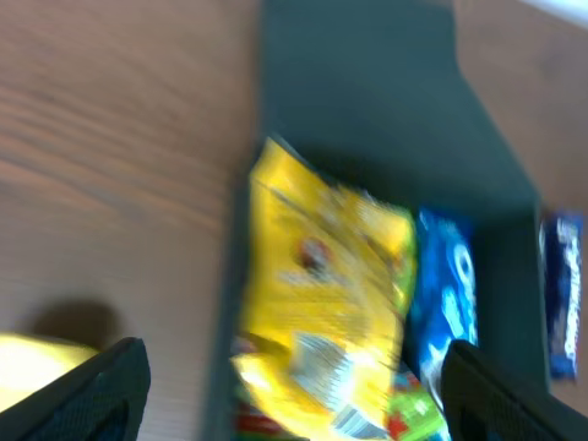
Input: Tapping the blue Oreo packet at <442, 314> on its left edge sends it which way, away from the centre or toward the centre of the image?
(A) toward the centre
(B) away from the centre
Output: B
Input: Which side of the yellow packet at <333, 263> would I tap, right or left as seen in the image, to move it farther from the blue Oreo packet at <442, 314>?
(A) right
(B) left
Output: A
